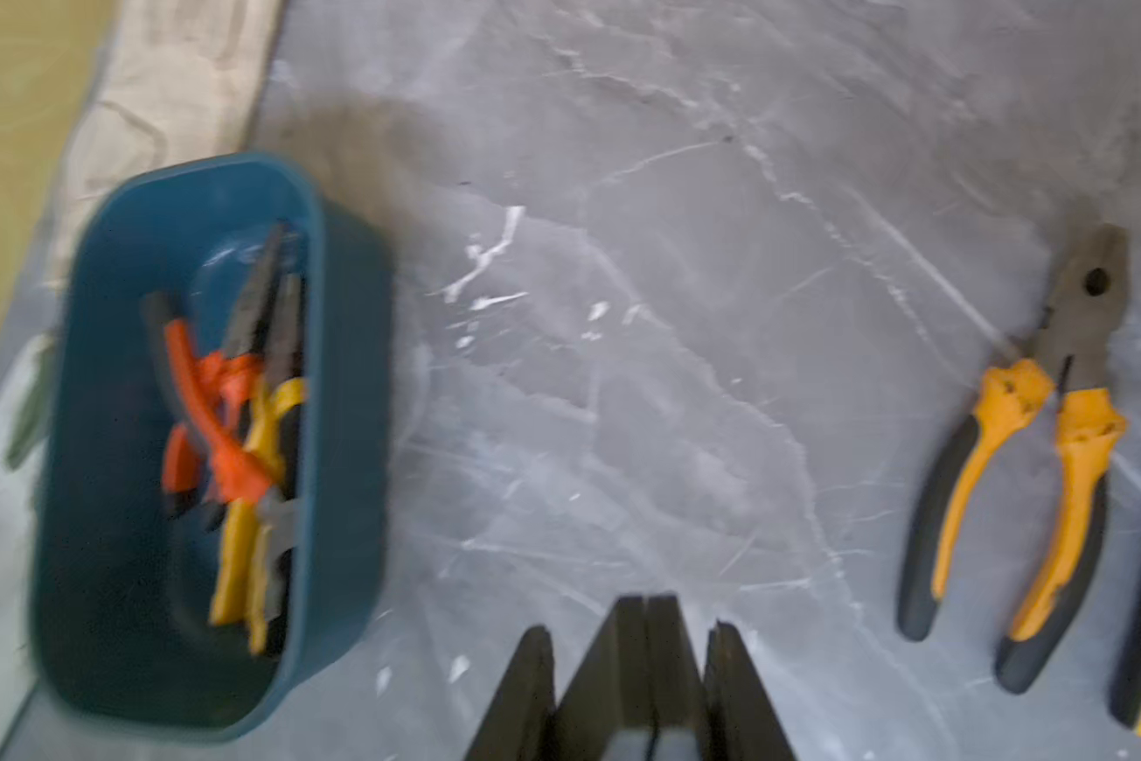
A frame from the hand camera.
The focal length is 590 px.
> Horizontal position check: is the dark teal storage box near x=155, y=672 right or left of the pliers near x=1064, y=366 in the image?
left
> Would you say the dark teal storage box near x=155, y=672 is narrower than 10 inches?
yes
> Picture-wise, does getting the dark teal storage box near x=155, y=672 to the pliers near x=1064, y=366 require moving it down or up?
up
